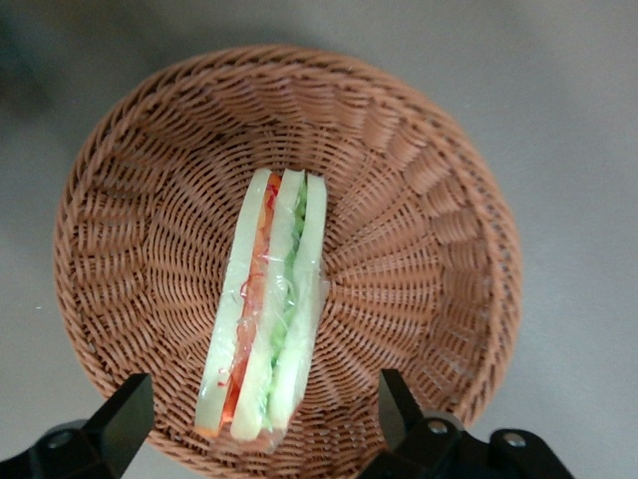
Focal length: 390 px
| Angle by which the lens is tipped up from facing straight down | 15° |
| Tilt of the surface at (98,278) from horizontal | 53° |
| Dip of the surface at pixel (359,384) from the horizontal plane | 3° |
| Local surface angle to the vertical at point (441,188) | 27° |
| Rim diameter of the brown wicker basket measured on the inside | 267 mm |
